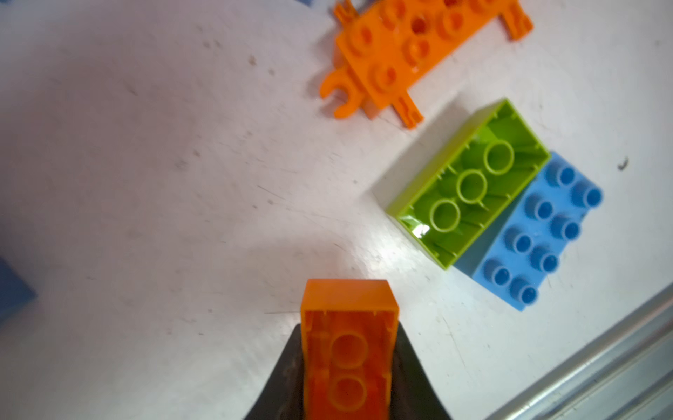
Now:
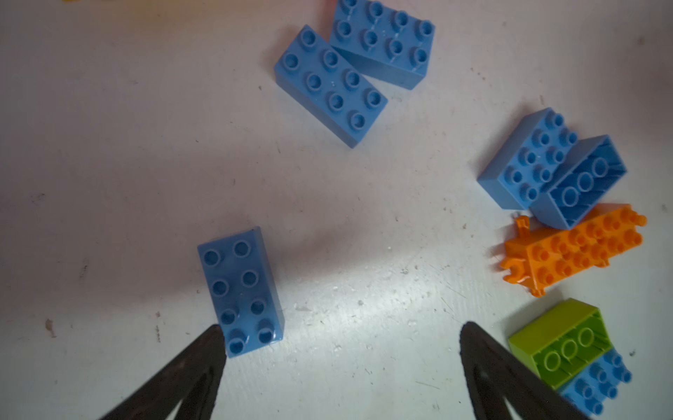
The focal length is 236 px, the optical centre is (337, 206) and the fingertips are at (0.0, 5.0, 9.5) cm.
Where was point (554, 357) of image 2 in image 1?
[448, 209]
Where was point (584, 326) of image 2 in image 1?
[491, 140]
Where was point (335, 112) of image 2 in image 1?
out of view
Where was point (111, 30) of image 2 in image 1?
out of view
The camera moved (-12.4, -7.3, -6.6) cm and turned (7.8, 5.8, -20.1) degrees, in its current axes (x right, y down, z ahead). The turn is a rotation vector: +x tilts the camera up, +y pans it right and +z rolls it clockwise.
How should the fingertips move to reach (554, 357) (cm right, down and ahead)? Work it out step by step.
Same point in image 1: (448, 209)
Lens distortion: small
Without the rotation = (448, 209) rotated by (-7.8, -5.8, 20.1) degrees = (409, 273)
Parallax in x = 409 - 554 = -145 px
Pixels from centre = 409 - 337 = 72 px
Depth = (focal length · move right - pixels from centre · move ahead) / parallax = (236 · (-12.4) - 72 · (-6.6)) / (-145) = (-2926.4 - (-475.2)) / (-145) = -2451.2 / (-145) = 16.9 cm
Right of the camera ≈ 15.6 cm
Down from the camera ≈ 10.2 cm
From the fingertips = (right, down, depth) - fingertips = (15.6, 10.2, 16.9) - (0.0, 5.0, 9.5) = (15.6, 5.2, 7.4) cm
If I closed now, would that point be between the fingertips? no
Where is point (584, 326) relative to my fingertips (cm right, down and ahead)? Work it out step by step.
Same point in image 1: (491, 140)
Lens distortion: small
Without the rotation = (491, 140) rotated by (-7.8, -5.8, 20.1) degrees = (464, 224)
Parallax in x = 464 - 584 = -120 px
Pixels from centre = 464 - 337 = 127 px
Depth = (focal length · move right - pixels from centre · move ahead) / parallax = (236 · (-12.4) - 127 · (-6.6)) / (-120) = (-2926.4 - (-838.2)) / (-120) = -2088.2 / (-120) = 17.4 cm
Right of the camera ≈ 18.3 cm
Down from the camera ≈ 8.4 cm
From the fingertips = (right, down, depth) - fingertips = (18.3, 8.4, 17.4) - (0.0, 5.0, 9.5) = (18.3, 3.4, 7.9) cm
If I closed now, would that point be between the fingertips? no
